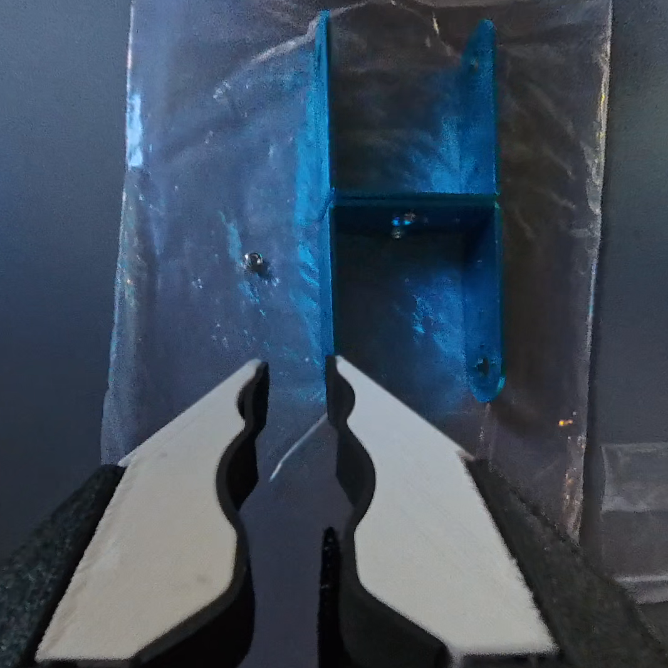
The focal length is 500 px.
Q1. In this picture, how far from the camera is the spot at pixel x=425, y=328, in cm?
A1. The depth is 18.9 centimeters.

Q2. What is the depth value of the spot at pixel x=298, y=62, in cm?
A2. Depth: 19.9 centimeters.

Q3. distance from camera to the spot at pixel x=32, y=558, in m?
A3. It's 0.068 meters away.

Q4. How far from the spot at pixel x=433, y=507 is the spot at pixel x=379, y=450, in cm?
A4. They're about 1.7 centimeters apart.

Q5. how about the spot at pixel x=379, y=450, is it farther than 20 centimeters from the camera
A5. no

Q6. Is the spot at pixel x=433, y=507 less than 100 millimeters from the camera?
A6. yes

